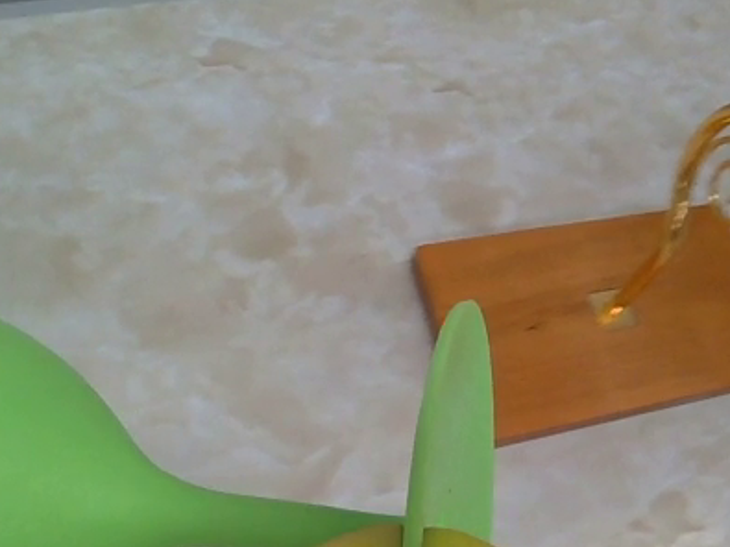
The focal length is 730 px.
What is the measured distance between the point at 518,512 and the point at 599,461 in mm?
57

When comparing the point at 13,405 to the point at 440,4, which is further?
the point at 440,4

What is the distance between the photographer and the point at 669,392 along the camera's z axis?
0.396 metres

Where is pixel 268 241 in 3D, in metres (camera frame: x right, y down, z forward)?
(-0.056, -0.019, 0.434)

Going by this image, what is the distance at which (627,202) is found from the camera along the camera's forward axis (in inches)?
18.98

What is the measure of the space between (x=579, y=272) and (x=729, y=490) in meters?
0.149

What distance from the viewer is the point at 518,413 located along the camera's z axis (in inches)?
14.92

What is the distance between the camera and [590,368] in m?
0.397

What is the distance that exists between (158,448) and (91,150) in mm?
191

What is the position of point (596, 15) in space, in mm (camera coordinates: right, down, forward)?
(182, -202, 568)

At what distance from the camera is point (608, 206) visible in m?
0.479

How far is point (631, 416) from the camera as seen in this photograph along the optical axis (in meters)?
0.404

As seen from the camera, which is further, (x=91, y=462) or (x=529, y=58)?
(x=529, y=58)

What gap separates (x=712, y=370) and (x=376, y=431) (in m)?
0.197

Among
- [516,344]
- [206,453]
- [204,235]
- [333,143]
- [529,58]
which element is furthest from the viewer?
[529,58]

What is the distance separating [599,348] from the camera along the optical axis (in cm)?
40.4

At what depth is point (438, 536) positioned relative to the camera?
8.5cm

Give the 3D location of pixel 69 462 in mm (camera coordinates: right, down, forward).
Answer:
(-48, 31, 120)

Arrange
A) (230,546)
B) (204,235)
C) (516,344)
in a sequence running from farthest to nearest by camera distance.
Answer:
(204,235) → (516,344) → (230,546)

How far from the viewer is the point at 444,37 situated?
53.4cm

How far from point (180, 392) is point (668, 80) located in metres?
0.420

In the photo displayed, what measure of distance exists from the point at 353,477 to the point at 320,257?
131mm

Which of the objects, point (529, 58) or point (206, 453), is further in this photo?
point (529, 58)
